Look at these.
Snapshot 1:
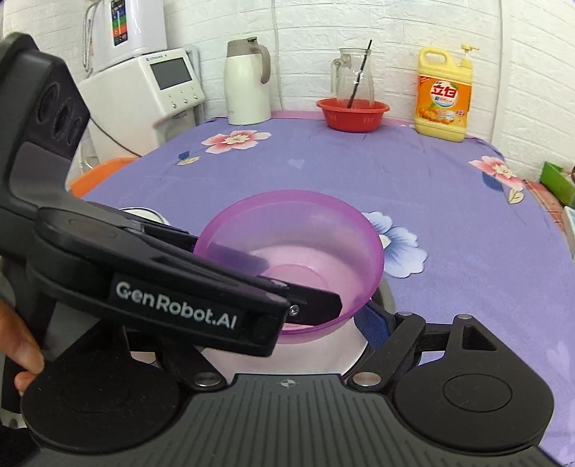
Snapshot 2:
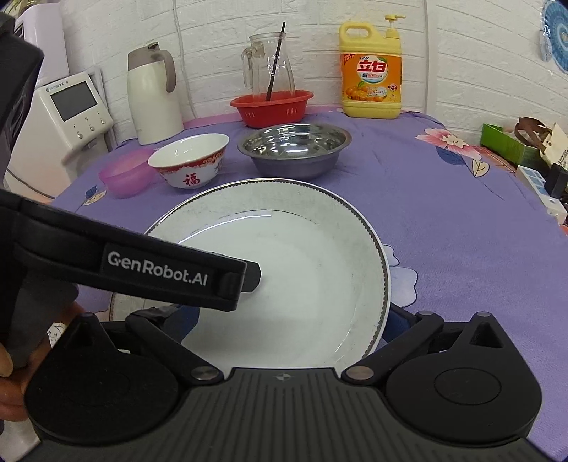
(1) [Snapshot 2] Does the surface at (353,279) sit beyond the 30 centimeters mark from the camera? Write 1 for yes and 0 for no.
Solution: 0
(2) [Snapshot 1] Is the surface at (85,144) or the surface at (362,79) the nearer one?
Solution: The surface at (362,79).
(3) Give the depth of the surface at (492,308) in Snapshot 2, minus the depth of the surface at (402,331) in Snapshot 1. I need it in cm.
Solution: 6.7 centimeters.
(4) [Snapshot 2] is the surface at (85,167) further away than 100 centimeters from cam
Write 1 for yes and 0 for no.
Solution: 0
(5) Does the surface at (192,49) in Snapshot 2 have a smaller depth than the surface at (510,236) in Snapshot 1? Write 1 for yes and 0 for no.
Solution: 0
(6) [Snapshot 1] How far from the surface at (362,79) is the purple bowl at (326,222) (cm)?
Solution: 56.0 centimeters.
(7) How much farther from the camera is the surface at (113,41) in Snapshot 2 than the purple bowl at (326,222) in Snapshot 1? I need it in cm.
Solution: 35.4 centimeters.
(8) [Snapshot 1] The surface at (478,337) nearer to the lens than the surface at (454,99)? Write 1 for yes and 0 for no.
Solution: 1
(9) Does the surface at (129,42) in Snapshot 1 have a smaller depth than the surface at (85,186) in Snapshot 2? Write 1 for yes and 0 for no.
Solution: 0
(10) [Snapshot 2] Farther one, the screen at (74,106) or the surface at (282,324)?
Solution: The screen at (74,106).
